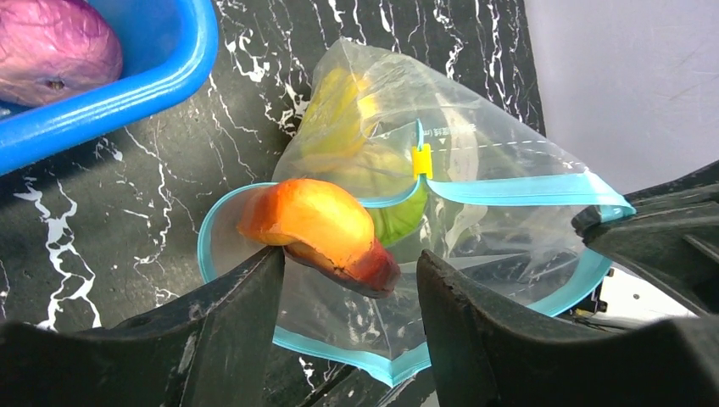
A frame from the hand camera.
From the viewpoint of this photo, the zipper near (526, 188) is 15 cm away.
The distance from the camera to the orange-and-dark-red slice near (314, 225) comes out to 12 cm.
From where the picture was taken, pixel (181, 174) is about 29 cm away.
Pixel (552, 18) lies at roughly 63 cm from the camera.
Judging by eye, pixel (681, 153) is 58 cm from the camera.
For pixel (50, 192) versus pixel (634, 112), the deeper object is pixel (634, 112).
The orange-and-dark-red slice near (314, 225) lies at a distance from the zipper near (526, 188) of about 9 cm.
